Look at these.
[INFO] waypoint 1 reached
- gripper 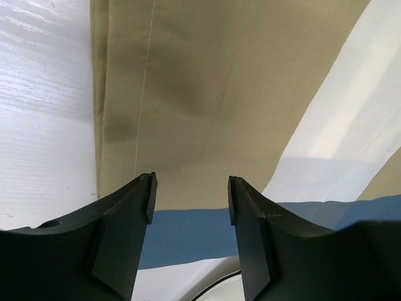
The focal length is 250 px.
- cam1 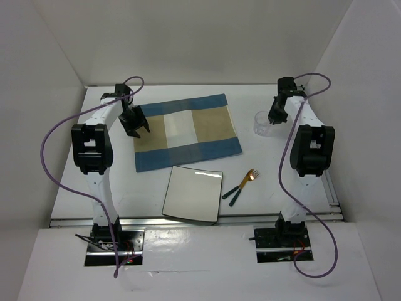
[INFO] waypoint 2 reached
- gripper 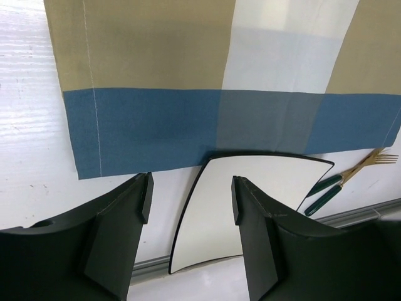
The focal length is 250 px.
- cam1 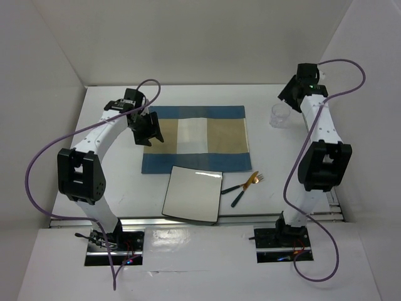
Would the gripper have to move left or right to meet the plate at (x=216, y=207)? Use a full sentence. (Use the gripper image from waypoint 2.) Aligning the TCP with the plate at (x=216, y=207) requires a shift to the right.
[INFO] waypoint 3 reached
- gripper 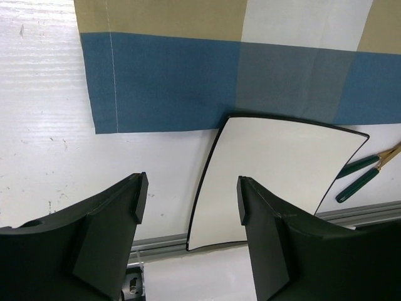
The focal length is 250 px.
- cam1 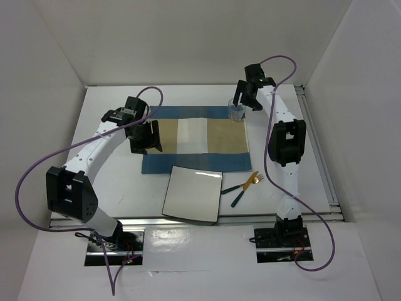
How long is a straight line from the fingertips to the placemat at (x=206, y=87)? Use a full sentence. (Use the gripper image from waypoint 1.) The Euclidean distance from the gripper fingertips to the placemat at (x=206, y=87) is 57 mm.
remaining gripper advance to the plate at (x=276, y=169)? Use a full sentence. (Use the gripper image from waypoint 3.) For the fingertips to be even with the plate at (x=276, y=169), the arm must advance 124 mm.
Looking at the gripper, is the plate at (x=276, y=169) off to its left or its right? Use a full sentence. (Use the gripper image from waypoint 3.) For alignment with the plate at (x=276, y=169), the direction of travel is right.
